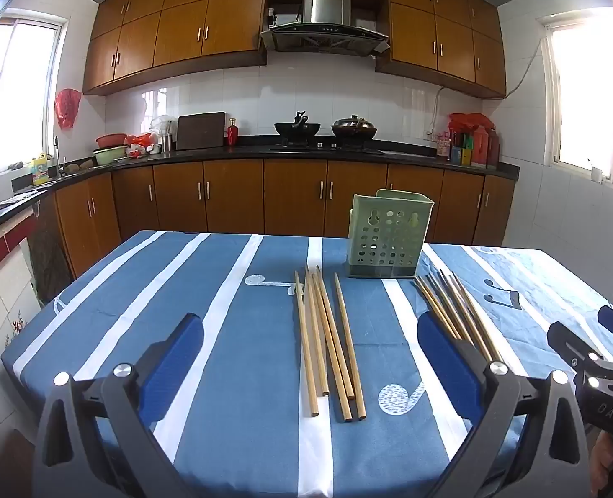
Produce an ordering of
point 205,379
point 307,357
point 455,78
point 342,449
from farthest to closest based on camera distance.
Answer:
point 455,78
point 307,357
point 205,379
point 342,449

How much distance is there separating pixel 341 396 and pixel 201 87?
7.507ft

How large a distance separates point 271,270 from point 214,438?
1.019 feet

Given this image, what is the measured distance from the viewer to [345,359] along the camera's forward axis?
0.883 feet

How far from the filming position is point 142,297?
0.34m

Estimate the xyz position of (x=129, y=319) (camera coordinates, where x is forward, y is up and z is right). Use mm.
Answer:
(293, -101, -253)

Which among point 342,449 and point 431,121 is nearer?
point 342,449

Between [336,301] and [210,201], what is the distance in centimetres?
138.3

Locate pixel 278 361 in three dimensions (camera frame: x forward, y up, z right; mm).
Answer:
(263, -124, -31)

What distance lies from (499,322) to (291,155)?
1.37 meters

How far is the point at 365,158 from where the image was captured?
1459 millimetres

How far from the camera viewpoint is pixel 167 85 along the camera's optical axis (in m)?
1.66

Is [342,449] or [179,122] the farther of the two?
[179,122]

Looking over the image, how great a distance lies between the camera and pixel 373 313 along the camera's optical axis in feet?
1.13

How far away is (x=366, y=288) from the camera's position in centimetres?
40.6

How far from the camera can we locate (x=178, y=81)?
1658 mm

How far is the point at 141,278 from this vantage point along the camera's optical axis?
39.1 cm

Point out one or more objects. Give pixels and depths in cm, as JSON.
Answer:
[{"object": "green perforated utensil holder", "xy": [387, 242], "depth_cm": 40.9}, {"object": "blue striped table", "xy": [186, 306], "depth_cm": 33.8}]
